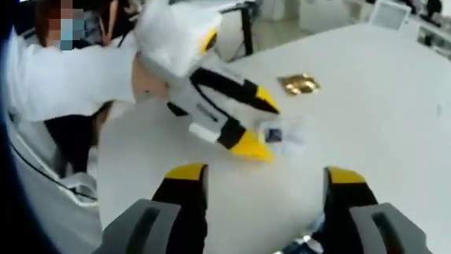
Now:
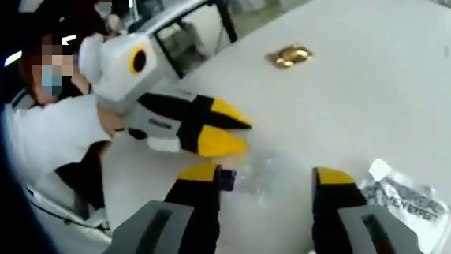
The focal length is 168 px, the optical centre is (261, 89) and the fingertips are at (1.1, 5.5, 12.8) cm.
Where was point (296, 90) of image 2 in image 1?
[298, 117]
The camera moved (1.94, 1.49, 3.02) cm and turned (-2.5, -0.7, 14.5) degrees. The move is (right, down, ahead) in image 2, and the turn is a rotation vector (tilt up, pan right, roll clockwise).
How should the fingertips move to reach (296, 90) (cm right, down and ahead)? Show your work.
Match in image 1: (298, 117)
Lens distortion: small
Without the rotation = (298, 117) rotated by (2.5, 0.7, -14.5) degrees = (305, 99)
Shift in x = 305 - 296 = 9 px, too small to triangulate
Depth ≈ 20.6 cm
Right of the camera = (x - centre x) · depth / focal length = (296 - 261) · 20.6 / 168 = 4.3 cm
Down from the camera = (y - centre y) · depth / focal length = (90 - 89) · 20.6 / 168 = 0.1 cm
From the fingertips = (right, down, depth) - fingertips = (4.3, 0.1, 20.6) - (1.1, 5.5, 12.8) = (3.2, -5.4, 7.8) cm
Between the fingers? no
